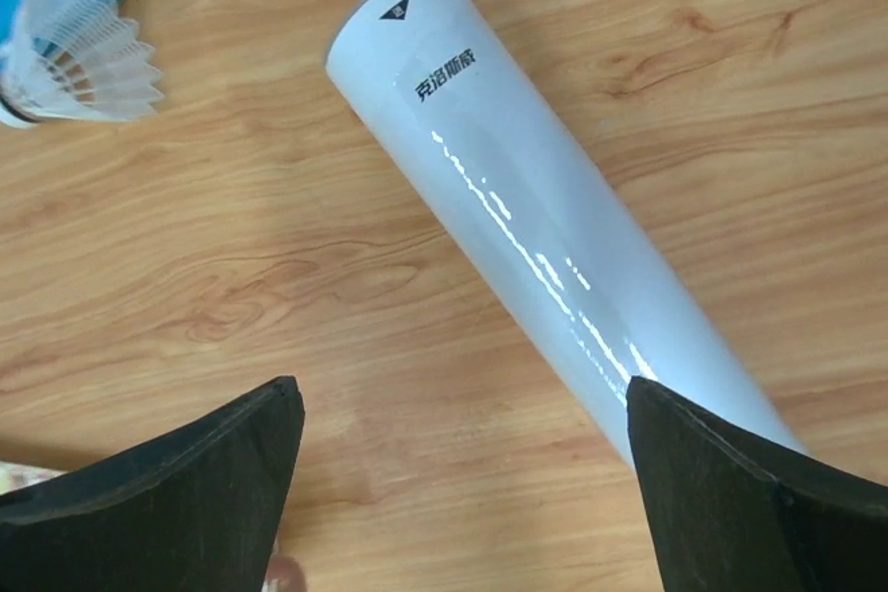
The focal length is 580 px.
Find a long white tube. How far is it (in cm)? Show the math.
Pixel: (432, 81)
Opposite edges: (496, 291), (618, 199)
Size in pixels = √((618 - 496)² + (291 - 199)²) = 153 px
True size ≈ 6.1 cm
Depth = focal length · true size / size in pixels = 580 · 6.1 / 153 = 23.1 cm
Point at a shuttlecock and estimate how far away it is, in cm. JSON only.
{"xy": [76, 74], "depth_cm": 27.1}
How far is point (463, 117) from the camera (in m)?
0.216
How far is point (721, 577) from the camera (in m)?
0.093
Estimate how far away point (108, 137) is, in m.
0.297
